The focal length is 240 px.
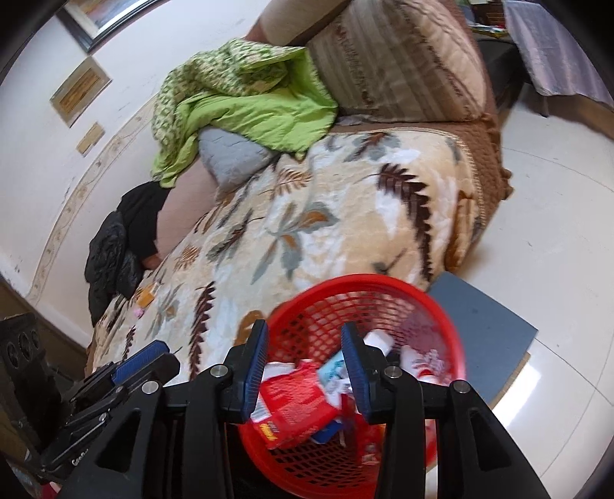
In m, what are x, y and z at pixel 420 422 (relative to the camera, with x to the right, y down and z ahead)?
(0.035, 0.046, 0.051)

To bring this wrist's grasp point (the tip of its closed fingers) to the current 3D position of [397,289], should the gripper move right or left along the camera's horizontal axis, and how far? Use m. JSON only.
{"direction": "right", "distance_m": 0.081}

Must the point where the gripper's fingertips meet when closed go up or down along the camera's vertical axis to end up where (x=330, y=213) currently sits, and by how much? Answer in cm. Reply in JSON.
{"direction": "up", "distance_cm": 10.9}

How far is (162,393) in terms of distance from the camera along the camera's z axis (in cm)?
6.4

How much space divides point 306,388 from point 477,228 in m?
0.404

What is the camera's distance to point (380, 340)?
265mm

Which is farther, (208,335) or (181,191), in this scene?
(181,191)

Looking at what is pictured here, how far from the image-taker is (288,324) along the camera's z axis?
254 mm

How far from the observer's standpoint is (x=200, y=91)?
0.691 meters

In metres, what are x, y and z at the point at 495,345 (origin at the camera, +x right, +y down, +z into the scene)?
(0.267, 0.111, 0.232)

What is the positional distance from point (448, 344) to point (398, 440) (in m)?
0.123

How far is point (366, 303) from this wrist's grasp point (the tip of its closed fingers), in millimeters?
129

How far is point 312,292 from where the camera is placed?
0.796 ft

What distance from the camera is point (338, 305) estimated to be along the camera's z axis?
0.253 m

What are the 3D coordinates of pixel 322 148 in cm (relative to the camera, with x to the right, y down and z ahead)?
(4.8, -28.8, 52.8)

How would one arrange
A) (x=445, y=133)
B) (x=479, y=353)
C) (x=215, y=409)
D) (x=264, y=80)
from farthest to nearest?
1. (x=264, y=80)
2. (x=445, y=133)
3. (x=479, y=353)
4. (x=215, y=409)

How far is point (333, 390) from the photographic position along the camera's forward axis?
0.750 feet

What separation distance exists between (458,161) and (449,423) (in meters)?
0.375

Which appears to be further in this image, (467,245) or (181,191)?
(181,191)

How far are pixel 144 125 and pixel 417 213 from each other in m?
1.207

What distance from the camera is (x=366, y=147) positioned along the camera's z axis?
40.4cm

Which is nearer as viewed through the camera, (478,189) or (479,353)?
(479,353)

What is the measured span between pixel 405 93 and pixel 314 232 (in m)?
0.342

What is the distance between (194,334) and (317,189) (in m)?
0.316

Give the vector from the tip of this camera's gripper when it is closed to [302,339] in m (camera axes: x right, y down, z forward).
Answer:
(-0.001, 0.050, 0.139)

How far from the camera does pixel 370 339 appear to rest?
26.9 centimetres

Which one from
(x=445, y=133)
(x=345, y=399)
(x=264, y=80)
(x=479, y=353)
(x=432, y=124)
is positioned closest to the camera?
(x=345, y=399)
